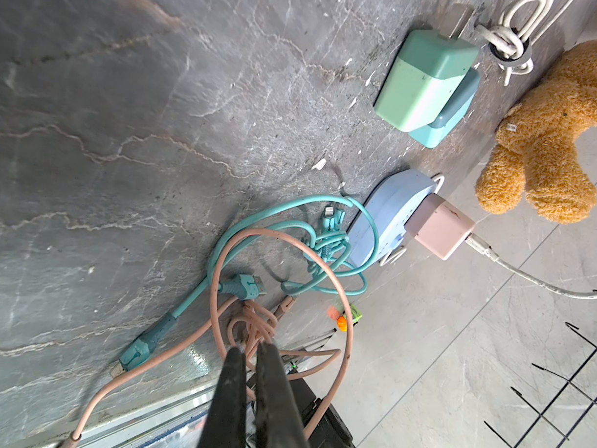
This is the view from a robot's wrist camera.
Estimate the straight-line distance from the gripper tips to the green adapter. Tell me briefly. Answer: roughly 157 mm
